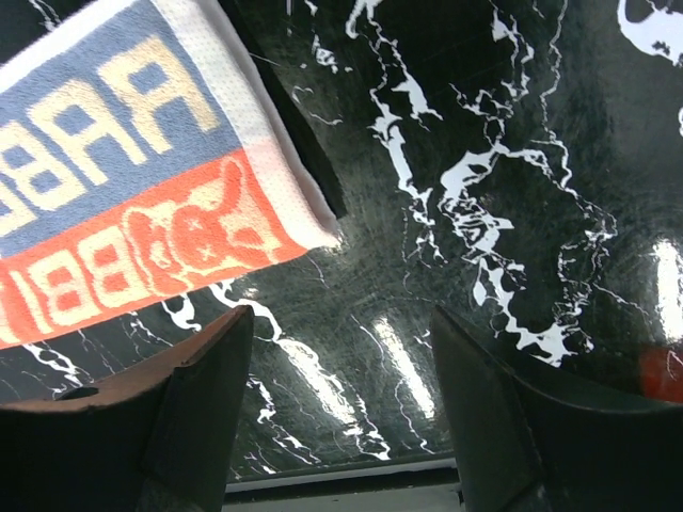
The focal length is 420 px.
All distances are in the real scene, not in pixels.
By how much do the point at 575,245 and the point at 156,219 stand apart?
0.650ft

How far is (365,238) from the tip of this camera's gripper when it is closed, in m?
0.065

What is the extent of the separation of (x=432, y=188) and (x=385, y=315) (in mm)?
81

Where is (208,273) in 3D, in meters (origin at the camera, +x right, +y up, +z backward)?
(-0.068, -0.006, -0.206)

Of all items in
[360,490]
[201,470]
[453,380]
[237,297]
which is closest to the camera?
[201,470]

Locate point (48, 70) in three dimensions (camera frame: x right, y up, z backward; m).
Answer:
(-0.120, 0.076, -0.166)

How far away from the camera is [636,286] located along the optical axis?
0.202 m

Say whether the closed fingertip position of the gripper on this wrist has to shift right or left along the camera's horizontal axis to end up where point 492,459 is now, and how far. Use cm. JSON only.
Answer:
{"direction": "right", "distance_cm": 3.3}

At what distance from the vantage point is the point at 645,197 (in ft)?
0.577

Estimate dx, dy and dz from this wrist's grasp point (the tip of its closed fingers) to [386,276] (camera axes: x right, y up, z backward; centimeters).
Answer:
(2.3, 1.1, -6.9)

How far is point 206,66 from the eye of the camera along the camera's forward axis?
15.6cm

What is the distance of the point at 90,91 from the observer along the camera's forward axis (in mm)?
169

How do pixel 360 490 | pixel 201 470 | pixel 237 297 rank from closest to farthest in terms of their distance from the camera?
pixel 201 470
pixel 237 297
pixel 360 490

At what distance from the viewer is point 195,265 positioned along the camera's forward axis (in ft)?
0.671

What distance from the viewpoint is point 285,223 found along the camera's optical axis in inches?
7.22

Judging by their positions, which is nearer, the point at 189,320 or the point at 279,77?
the point at 279,77

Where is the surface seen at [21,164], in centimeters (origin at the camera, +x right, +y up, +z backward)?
(-15.3, 4.5, -19.6)

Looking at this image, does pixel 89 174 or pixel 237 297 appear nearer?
pixel 89 174

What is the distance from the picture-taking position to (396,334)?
242 mm

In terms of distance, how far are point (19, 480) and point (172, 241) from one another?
0.542 feet

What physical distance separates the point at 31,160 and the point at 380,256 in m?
0.171

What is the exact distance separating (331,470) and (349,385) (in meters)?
0.117

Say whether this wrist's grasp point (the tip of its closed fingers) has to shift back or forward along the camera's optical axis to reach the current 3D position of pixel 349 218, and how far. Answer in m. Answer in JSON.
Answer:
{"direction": "forward", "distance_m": 0.051}

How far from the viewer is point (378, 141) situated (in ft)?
0.579

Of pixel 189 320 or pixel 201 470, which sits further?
pixel 189 320

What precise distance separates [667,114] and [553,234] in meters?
0.061

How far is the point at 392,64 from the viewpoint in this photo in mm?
158
